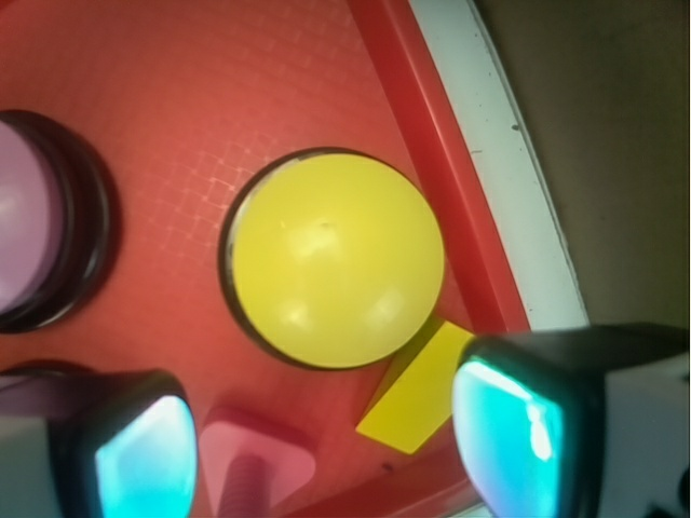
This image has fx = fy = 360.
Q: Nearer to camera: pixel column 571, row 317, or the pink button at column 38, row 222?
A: pink button at column 38, row 222
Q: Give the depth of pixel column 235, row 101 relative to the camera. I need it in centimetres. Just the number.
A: 14.6
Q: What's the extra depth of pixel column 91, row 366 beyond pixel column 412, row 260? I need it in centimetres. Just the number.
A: 2.6
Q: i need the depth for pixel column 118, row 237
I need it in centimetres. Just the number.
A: 14.2
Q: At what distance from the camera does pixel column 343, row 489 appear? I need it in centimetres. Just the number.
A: 15.8
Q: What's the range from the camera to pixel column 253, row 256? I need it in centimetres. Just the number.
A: 11.1
